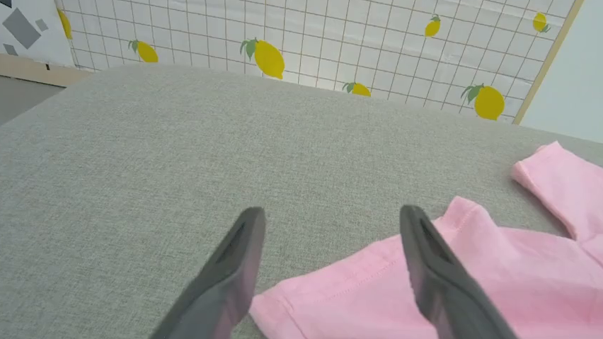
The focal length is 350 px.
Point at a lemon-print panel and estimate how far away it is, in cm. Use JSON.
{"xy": [327, 15], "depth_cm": 82.3}
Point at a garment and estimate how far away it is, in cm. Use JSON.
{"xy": [539, 319], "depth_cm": 18.9}
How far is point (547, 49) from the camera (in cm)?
79.8
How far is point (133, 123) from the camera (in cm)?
31.1
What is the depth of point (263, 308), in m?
0.17
